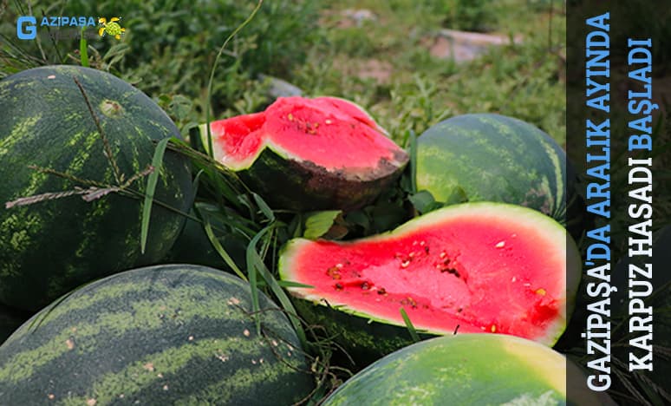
Looking at this photo, what's the depth of the green leaf at pixel (151, 191) (mm)? Roughly is fine.
=> Maybe 1081 mm.
Looking at this photo, what's the depth of the whole watermelon at pixel (493, 164) (mm)? Roughly is fine.
=> Maybe 1426 mm.
Looking at this photo, what's the depth of the spot at (519, 242) (mm)? Roughly is fine.
=> Maybe 1244 mm.
Looking at this photo, what's the depth of the watermelon at pixel (440, 278) (mm)? Roughly is fine.
=> Maybe 1260 mm.
Looking at this photo, what's the depth of the spot at (83, 169) (mm)? Roughly is fine.
=> Maybe 1082 mm.
Looking at this photo, what's the depth of the spot at (352, 313) (mm)? Roughly is fine.
=> Maybe 1157 mm.
How much distance separates the camera from the spot at (62, 278) (mm)? Roughly is fine.
=> The depth is 1096 mm.
